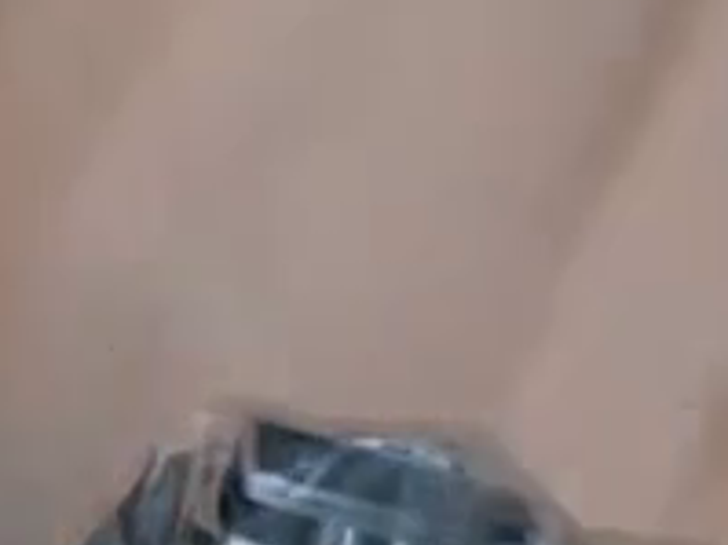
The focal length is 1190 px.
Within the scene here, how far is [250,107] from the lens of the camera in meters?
0.233

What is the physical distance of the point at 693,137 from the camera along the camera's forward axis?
0.900ft

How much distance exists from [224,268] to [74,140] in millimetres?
38

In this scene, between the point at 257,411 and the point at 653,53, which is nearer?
the point at 257,411

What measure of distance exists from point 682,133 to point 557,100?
1.24 inches

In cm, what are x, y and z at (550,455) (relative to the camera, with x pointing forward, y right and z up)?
(25.6, 3.8, -3.9)

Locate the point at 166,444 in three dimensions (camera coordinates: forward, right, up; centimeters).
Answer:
(22.3, -3.8, -3.3)

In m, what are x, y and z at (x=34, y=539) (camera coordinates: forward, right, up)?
(0.212, -0.061, -0.050)

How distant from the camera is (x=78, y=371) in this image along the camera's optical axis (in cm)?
21.7

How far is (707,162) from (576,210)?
35mm

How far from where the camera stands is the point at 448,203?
24.9 cm

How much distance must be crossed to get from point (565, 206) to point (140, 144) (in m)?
0.092

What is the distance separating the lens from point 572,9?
0.263 meters

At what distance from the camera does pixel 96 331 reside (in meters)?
0.218

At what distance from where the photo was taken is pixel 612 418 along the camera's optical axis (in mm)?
263

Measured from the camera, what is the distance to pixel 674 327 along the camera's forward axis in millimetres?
270

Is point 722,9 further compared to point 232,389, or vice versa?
point 722,9

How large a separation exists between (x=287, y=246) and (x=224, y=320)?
19 millimetres

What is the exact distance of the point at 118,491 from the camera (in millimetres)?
219

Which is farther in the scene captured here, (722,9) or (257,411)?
(722,9)

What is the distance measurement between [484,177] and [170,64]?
0.230ft
